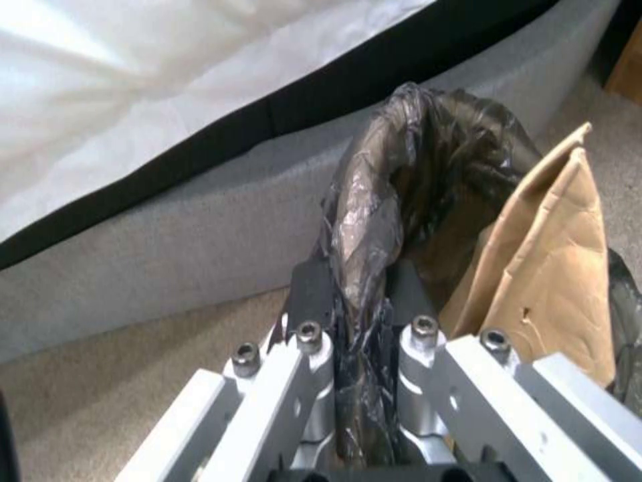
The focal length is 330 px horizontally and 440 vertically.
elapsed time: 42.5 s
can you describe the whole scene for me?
a metal gripper reaches in from the bottom and pinches the rim of a dark, shiny plastic bag. a brown paper item sticks out of the bag on the right. behind it is a grey fabric base, maybe a bed frame, with white bedding on top and carpet below.
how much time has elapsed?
42.5 seconds have elapsed.
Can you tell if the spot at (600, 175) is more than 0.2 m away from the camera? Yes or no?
Yes.
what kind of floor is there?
beige carpet
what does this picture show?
a gripper is holding the edge of a dark see-through plastic bag with crumpled brown paper in it, beside what looks like a bed.
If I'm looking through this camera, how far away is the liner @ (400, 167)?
Approximately 0.149 m.
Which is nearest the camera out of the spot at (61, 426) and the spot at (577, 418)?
The spot at (577, 418).
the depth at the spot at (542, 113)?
Approximately 0.513 m.
